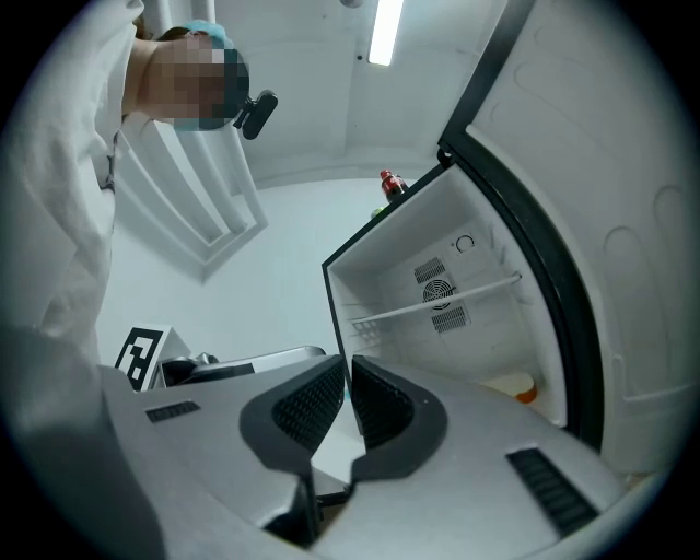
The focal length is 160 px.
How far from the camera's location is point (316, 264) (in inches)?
46.66

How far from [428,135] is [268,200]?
2758 mm

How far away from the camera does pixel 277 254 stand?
120.5 cm

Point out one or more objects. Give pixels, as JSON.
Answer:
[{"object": "shelf", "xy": [478, 289]}]

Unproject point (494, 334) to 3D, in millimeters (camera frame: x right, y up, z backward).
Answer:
(342, -136, -306)

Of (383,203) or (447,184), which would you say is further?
(383,203)

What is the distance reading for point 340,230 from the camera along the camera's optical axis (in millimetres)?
1365

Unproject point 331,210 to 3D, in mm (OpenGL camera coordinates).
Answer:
(-164, 618, -1483)

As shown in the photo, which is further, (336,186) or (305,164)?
(305,164)

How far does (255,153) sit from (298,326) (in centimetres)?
253.1

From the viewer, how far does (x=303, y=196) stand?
158.0cm

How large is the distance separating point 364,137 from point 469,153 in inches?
109.26

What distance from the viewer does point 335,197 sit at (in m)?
1.594

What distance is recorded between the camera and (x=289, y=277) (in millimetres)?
1119

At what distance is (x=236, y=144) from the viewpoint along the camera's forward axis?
67.5 cm

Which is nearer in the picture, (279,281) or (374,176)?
(279,281)

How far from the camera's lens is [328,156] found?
2.196 metres

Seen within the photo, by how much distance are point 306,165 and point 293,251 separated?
1616 mm
